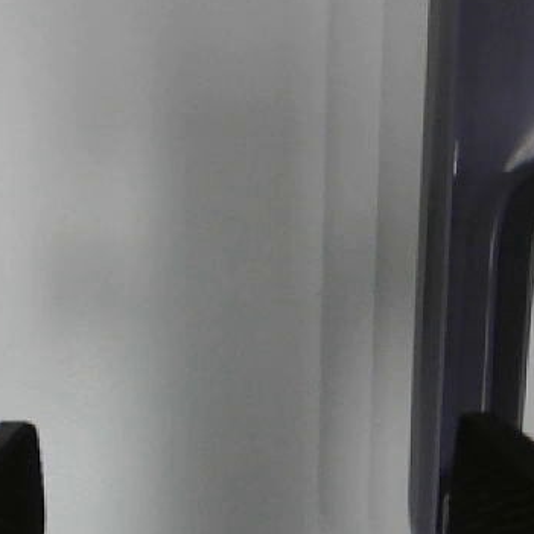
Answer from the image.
**am I lined up on the dustpan at column 475, row 248 to within 3.5 centimeters**
no

**Along the line the hand is pointing, how far ahead of the fingertips does the dustpan at column 475, row 248 lie?**
14.1 centimeters

